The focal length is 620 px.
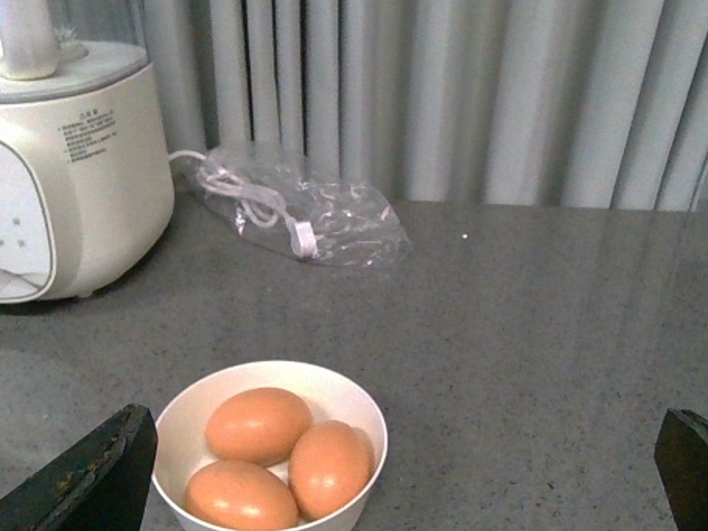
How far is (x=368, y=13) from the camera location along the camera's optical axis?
61.6 centimetres

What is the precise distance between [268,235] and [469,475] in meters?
0.336

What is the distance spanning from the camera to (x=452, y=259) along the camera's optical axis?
0.589 metres

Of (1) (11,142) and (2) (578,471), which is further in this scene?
(1) (11,142)

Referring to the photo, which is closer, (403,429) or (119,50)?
(403,429)

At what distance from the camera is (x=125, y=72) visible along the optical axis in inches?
18.74

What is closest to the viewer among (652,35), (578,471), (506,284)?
(578,471)

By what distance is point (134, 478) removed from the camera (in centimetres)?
9.2

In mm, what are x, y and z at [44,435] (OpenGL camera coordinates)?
(-189, -104, -370)

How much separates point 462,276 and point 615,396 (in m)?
0.181

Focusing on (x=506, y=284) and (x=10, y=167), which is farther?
(x=506, y=284)

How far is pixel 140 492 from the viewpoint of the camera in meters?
0.095

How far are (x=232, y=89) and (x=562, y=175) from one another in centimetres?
39.0

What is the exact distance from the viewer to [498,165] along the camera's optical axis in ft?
2.342

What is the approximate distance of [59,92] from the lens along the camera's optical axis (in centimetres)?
41.8

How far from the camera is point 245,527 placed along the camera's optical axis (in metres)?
0.277

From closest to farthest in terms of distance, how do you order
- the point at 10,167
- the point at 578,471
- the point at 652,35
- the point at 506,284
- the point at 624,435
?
the point at 578,471 → the point at 624,435 → the point at 10,167 → the point at 506,284 → the point at 652,35

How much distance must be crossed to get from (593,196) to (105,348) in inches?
21.74

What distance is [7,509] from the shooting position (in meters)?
0.073

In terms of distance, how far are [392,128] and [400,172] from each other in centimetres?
5.3

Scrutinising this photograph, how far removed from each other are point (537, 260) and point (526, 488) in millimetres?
288

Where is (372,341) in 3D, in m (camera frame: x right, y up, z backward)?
(0.014, -0.057, -0.466)

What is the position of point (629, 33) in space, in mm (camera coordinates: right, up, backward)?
(273, 230, -622)
